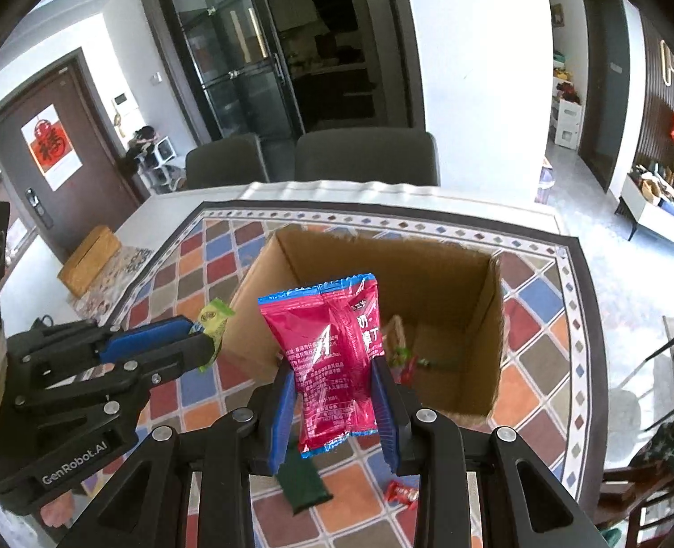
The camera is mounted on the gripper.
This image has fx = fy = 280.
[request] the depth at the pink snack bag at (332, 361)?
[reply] The pink snack bag at (332, 361) sits about 4.4in away.
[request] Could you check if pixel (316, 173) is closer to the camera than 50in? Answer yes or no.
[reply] yes
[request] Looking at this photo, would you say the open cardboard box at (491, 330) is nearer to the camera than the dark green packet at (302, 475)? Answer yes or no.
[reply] yes
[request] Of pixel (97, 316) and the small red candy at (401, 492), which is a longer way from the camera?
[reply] Pixel (97, 316).
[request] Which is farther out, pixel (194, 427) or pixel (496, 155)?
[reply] That would be pixel (496, 155).
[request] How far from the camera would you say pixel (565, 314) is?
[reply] The depth is 12.1in.
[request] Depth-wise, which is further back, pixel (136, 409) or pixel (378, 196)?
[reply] That's pixel (378, 196).
